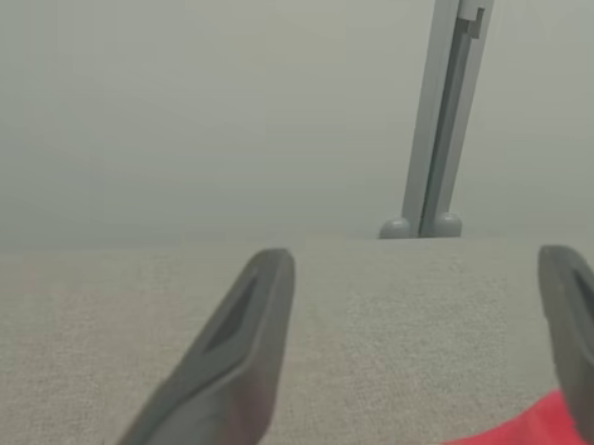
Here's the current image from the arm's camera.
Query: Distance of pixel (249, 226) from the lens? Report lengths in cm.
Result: 73.0 centimetres
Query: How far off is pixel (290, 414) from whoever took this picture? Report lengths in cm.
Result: 27.3 centimetres
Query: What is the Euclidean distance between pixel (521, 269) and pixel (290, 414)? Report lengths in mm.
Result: 214 millimetres
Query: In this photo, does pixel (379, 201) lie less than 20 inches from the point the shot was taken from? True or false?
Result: false
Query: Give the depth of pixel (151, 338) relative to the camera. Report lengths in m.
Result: 0.324 metres
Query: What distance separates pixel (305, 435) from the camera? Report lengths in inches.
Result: 10.3 inches
